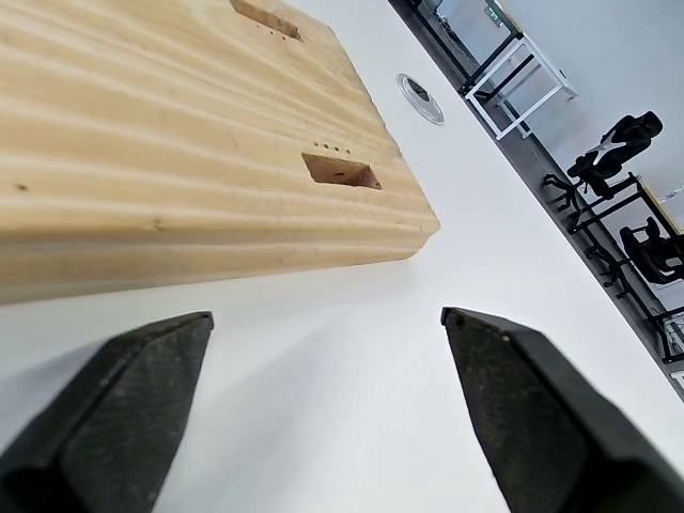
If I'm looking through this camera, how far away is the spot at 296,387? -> The spot at 296,387 sits about 0.117 meters away.
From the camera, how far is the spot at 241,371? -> That's 0.109 meters.
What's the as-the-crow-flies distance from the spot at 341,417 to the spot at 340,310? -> The distance is about 0.045 meters.
